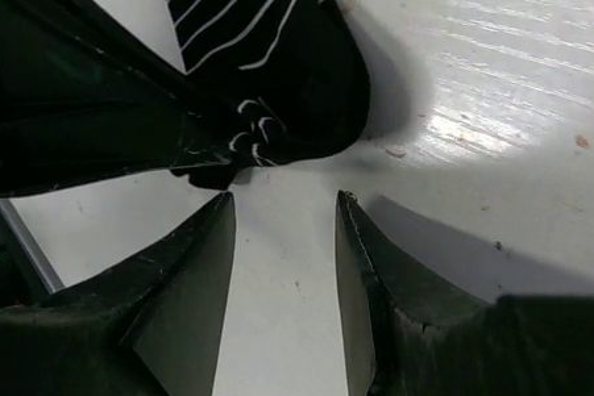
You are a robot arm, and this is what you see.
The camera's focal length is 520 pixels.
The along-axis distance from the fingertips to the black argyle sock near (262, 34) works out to 0.056 metres.
